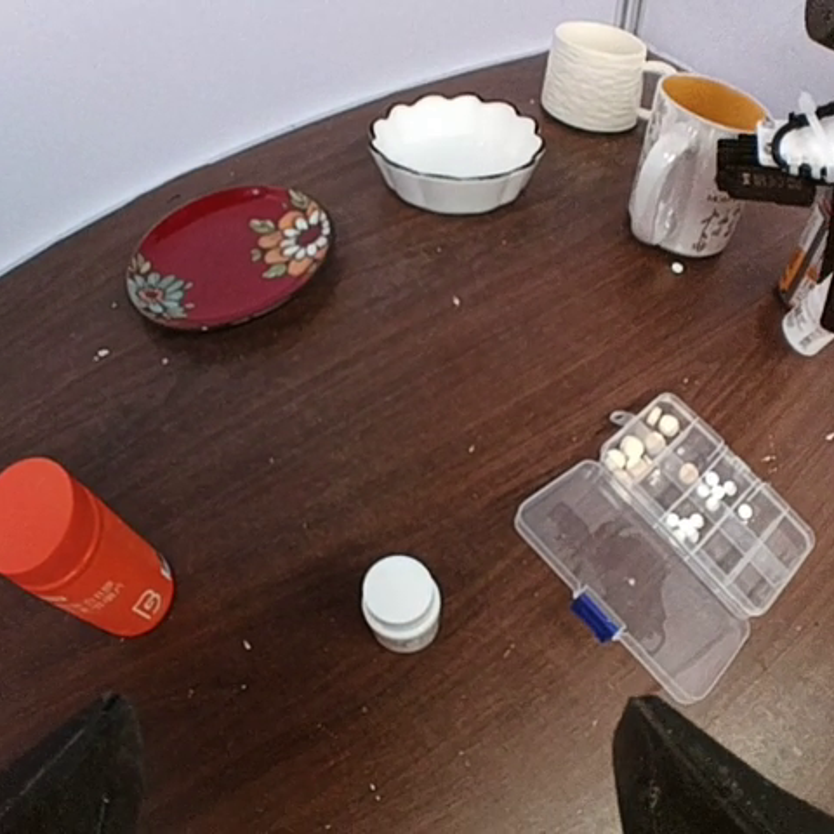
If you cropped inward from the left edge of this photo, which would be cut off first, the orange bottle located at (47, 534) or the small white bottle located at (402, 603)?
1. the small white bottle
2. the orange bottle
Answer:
2
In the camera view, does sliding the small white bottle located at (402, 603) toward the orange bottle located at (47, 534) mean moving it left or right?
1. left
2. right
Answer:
1
